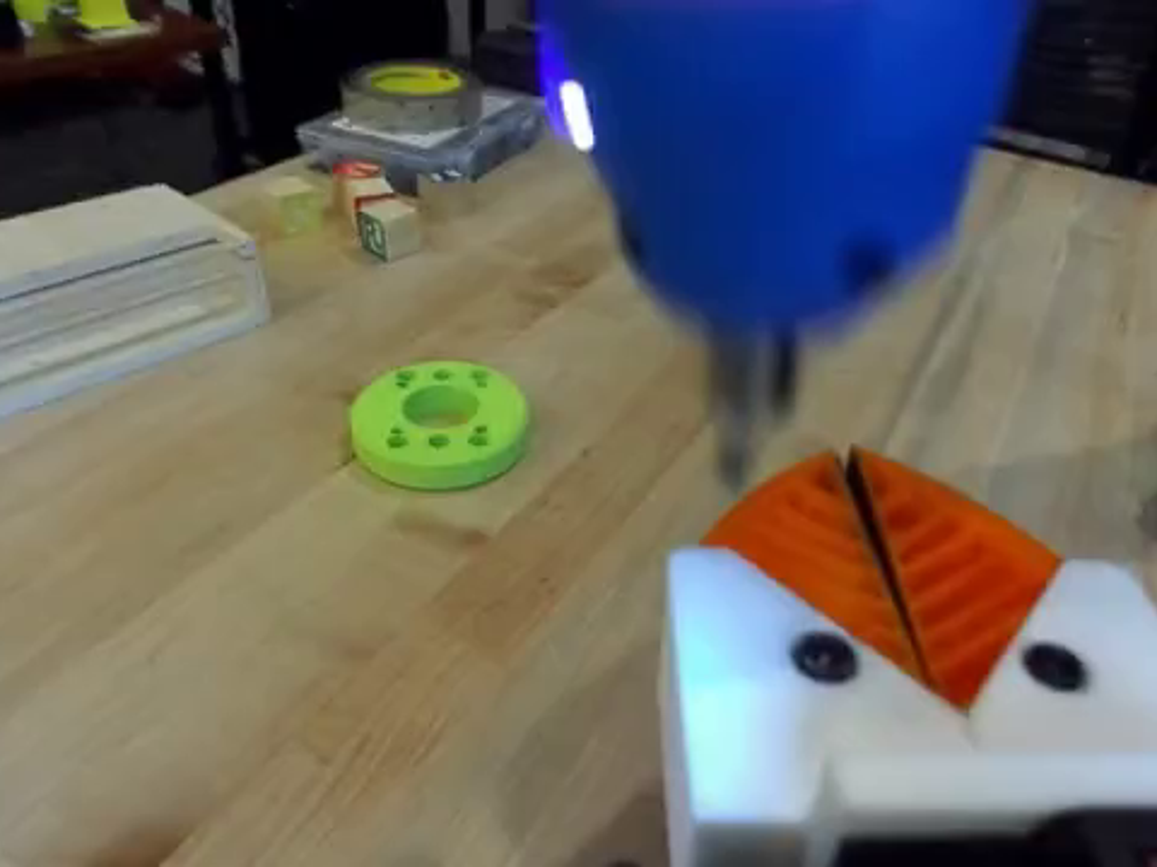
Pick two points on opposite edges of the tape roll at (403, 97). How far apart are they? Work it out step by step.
True size ≈ 10.9 cm
Edges: (343, 97), (480, 97)
Size in pixels = 480 − 343 = 137 px
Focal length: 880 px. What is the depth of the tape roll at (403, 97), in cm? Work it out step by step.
Distance from the camera = focal length × true size / size in pixels = 880 × 10.9 / 137 = 70.0 cm
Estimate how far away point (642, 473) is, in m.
0.440
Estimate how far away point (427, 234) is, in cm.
63.8
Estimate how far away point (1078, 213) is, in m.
0.769
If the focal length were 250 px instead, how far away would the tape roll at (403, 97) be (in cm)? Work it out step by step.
Distance from the camera = focal length × true size / size in pixels = 250 × 10.9 / 137 = 19.9 cm
